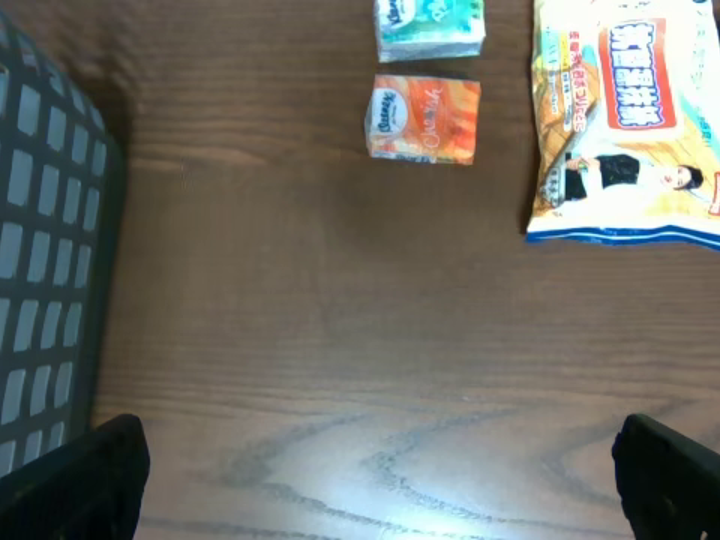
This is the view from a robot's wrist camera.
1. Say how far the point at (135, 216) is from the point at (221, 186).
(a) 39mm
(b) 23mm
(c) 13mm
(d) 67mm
(d) 67mm
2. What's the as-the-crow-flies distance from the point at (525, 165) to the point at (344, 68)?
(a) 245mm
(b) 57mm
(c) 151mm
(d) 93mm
(c) 151mm
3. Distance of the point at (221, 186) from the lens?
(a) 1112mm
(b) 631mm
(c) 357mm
(c) 357mm
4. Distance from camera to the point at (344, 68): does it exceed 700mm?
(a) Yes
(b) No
(b) No
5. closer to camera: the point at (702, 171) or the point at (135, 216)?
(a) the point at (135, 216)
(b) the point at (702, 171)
(b) the point at (702, 171)
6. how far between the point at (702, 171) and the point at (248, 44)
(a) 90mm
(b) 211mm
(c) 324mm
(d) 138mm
(c) 324mm
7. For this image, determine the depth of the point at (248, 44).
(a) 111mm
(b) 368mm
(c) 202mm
(b) 368mm
